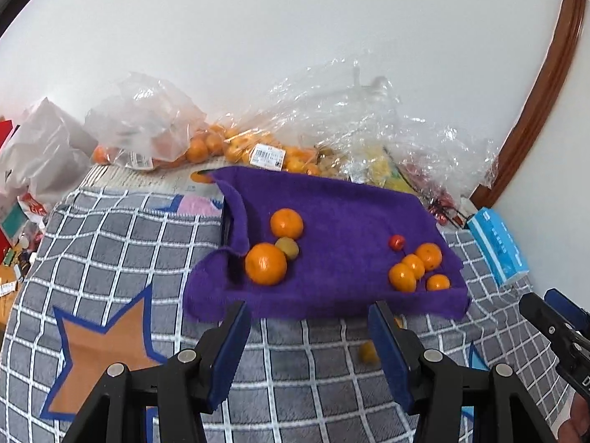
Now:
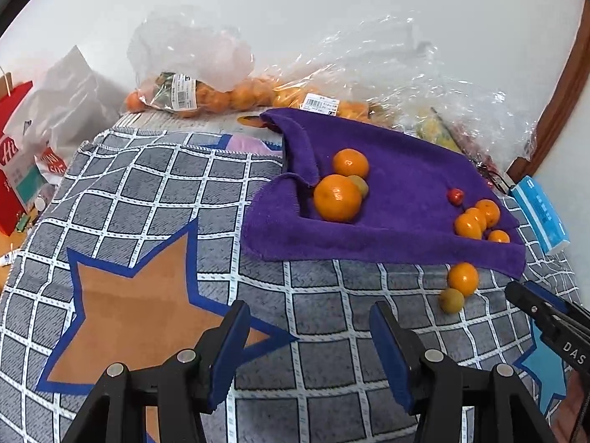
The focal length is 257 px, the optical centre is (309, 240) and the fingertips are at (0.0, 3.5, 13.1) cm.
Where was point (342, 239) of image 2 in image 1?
[267, 304]
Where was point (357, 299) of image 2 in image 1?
[279, 353]
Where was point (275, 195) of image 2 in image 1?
[207, 271]
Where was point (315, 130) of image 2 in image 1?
[258, 189]
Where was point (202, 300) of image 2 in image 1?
[156, 355]
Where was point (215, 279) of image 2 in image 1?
[164, 339]
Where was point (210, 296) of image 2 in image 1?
[161, 353]
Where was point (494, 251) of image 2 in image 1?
[427, 300]
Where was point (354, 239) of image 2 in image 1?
[279, 304]
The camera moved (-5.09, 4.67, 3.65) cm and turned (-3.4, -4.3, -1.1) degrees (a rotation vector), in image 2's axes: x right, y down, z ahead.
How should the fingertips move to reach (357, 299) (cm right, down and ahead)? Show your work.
Match in image 1: (279, 353)
Lens distortion: too large to triangulate
Estimated depth ≈ 19.4 cm
Right of the camera ≈ 3.8 cm
Down from the camera ≈ 4.5 cm
Offset = (right, down, depth) - fingertips = (3.8, 4.5, 19.4) - (0.0, 3.5, 13.1) = (3.8, 1.0, 6.3) cm
Is that point where the fingertips would close? no
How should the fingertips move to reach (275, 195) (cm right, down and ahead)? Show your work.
Match in image 1: (207, 271)
Lens distortion: small
With the camera's turn undone = (207, 271) rotated by (3.4, 4.3, 1.1) degrees = (229, 253)
Shift in y = 253 - 195 = 58 px
Pixels from centre = 253 - 240 = 13 px
Depth = (focal length * move down - pixels from centre * move ahead) / shift = (257 * 4.67 - 13 * 3.65) / 58 = (1200.19 - 47.45) / 58 = 1152.74 / 58 = 19.9 cm
Right of the camera = (x - centre x) * depth / focal length = (275 - 309) * 19.9 / 257 = -2.6 cm
Down from the camera = (y - centre y) * depth / focal length = (195 - 240) * 19.9 / 257 = -3.5 cm
Offset = (right, down, depth) - fingertips = (-2.6, -3.5, 19.9) - (0.0, 3.5, 13.1) = (-2.6, -7.0, 6.8) cm
Is that point where the fingertips would close? no
